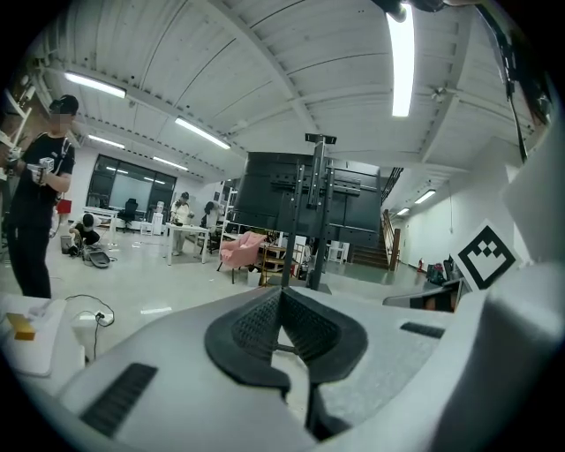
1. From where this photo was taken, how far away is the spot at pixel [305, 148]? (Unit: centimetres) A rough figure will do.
274 cm.
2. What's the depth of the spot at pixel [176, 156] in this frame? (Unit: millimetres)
3224 mm.
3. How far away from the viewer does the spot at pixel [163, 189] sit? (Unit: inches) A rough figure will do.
160 in.
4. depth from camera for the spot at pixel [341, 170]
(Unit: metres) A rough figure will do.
0.98 m.
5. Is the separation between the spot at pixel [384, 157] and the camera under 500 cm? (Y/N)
Y.
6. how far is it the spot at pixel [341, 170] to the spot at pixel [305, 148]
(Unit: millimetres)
2201 mm.
